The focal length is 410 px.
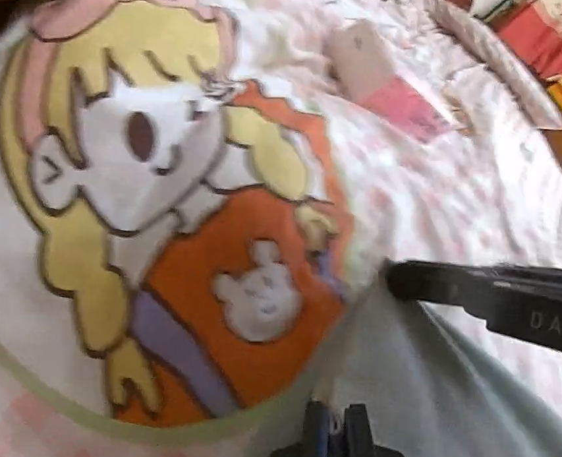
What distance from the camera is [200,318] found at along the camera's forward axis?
6.80 inches

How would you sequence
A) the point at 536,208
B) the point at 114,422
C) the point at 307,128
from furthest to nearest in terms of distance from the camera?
the point at 536,208 → the point at 307,128 → the point at 114,422

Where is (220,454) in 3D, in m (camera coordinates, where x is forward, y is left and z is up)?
(0.145, 0.027, -0.090)

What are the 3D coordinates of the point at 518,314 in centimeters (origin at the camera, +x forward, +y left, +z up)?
(11.0, -7.5, -2.5)

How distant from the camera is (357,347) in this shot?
0.177 m

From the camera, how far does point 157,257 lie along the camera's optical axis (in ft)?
0.598

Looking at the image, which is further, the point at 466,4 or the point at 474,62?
the point at 466,4

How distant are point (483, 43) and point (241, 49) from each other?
3.049 ft

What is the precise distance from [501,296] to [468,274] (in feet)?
0.123

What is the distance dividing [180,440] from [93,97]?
157 mm

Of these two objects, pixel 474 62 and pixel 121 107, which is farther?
pixel 474 62

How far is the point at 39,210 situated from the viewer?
0.159 meters

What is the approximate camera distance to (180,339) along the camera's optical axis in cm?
16.9

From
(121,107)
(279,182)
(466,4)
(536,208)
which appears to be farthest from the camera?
(466,4)

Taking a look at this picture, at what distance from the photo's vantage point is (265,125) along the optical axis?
23.6 cm

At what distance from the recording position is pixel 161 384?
0.161m

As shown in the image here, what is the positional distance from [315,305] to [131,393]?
9.6 cm

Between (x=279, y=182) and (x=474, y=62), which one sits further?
(x=474, y=62)

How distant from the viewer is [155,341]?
168 mm

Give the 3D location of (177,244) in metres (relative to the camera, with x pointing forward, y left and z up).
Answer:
(0.185, 0.048, -0.006)

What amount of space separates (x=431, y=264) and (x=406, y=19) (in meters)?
0.812

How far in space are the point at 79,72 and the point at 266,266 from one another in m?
0.132

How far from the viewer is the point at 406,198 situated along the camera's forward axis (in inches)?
11.62
